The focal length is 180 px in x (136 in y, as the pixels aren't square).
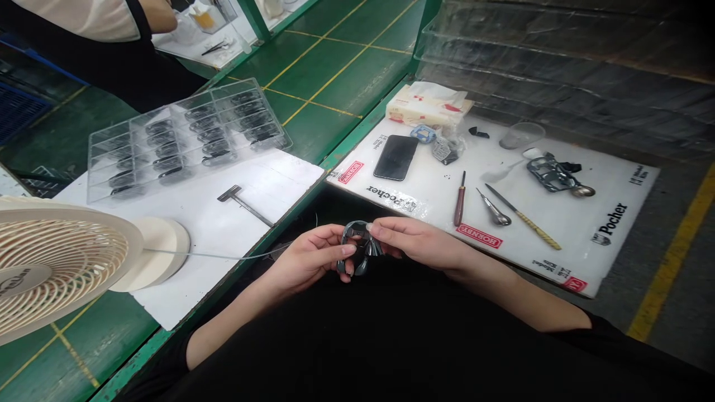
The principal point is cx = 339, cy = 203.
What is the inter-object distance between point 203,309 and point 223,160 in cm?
50.3

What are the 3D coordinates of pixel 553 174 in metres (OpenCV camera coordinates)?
(0.465, -0.083, 0.382)

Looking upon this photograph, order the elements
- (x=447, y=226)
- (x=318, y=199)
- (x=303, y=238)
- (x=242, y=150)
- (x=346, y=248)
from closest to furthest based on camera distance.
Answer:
1. (x=346, y=248)
2. (x=303, y=238)
3. (x=447, y=226)
4. (x=242, y=150)
5. (x=318, y=199)

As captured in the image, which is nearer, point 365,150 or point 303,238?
point 303,238

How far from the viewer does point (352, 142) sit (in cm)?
48.3

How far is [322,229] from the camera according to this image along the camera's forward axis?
0.893 feet

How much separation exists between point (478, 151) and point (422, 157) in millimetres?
129

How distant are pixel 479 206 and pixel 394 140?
11.30 inches

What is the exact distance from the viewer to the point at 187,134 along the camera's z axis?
0.541 m

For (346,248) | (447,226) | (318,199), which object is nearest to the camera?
(346,248)

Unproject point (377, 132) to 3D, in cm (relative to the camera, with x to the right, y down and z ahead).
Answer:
(10.2, -25.2, 47.7)

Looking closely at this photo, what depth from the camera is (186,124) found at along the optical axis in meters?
0.549

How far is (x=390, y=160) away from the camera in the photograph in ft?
1.422

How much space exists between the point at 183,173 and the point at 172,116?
0.244 metres

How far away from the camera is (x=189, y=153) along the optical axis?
0.518 meters

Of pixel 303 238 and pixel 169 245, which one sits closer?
pixel 303 238

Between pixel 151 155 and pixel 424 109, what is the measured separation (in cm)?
78.4

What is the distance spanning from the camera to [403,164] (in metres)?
0.423

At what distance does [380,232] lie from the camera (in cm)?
23.7

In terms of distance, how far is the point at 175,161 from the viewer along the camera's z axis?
518mm

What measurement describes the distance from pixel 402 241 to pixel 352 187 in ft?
0.805

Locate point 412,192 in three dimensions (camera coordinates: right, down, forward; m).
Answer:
(0.170, -0.031, 0.414)
